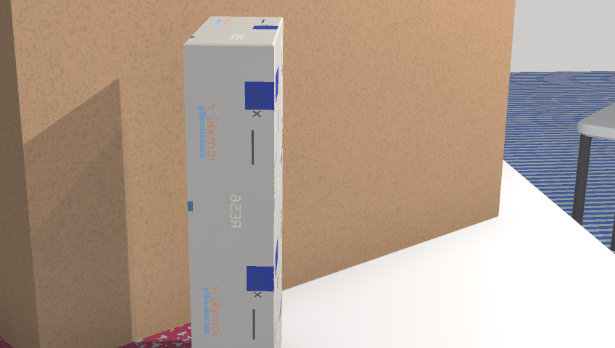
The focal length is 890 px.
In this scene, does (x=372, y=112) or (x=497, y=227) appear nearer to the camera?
(x=372, y=112)

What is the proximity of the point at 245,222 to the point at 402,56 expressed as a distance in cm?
25.4

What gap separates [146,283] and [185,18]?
0.504 feet

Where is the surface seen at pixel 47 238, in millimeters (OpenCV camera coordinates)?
(-136, 34, 466)

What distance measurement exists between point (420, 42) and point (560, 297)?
0.198m

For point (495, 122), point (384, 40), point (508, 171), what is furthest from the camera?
point (508, 171)

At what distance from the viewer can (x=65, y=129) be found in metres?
0.458

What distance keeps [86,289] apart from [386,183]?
236 mm

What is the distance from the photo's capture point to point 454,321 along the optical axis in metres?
0.549

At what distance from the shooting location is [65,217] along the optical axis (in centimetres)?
47.0

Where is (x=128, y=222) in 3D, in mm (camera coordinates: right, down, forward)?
(-100, 27, 497)

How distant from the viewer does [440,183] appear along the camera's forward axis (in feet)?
2.211

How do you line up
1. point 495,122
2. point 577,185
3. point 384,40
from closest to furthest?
point 384,40, point 495,122, point 577,185

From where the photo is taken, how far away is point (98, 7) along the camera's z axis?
1.493 ft

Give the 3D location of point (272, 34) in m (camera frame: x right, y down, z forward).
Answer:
(-0.016, -0.064, 0.405)

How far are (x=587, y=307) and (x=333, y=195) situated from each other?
17.9 centimetres

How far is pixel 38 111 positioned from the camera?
446 millimetres

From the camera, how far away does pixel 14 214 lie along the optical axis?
1.545 feet

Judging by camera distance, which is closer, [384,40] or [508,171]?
[384,40]

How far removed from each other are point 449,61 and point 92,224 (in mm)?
296

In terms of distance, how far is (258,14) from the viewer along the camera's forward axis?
52.3cm

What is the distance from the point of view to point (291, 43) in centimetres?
54.5
